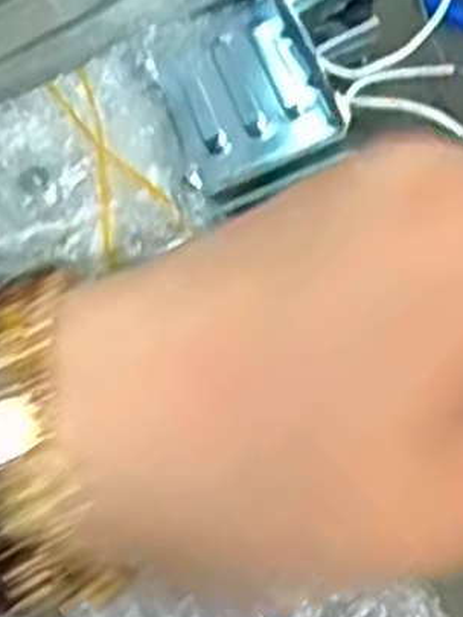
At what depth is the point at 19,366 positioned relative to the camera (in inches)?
6.74

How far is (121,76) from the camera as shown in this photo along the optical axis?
0.30 metres

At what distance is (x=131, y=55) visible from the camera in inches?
11.85

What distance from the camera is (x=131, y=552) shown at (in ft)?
0.55

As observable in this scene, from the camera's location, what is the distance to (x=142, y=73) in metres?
0.30

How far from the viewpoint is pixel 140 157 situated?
0.28m

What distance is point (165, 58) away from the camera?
0.972ft

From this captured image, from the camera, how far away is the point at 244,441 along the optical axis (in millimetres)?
161
